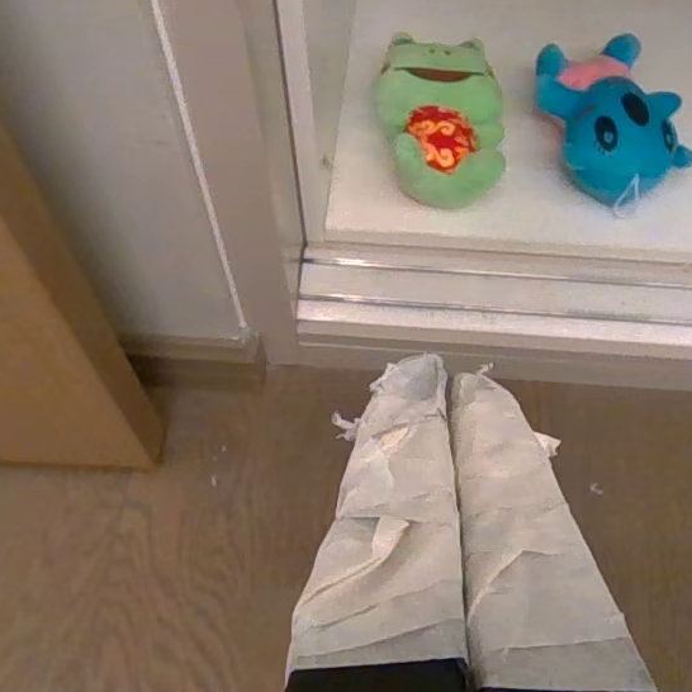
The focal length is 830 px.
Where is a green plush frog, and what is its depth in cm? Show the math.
Position in the image: (436, 84)
Edges: (434, 43), (446, 206)
Size in pixels = √((446 - 434)² + (206 - 43)²) = 163 px
Actual size ≈ 16.0 cm
Depth = focal length × actual size / size in pixels = 830 × 16.0 / 163 = 81.5 cm
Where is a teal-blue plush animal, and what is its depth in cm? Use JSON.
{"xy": [621, 143], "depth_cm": 73.1}
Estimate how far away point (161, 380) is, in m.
0.80
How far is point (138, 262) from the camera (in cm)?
65.3
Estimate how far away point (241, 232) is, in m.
0.62
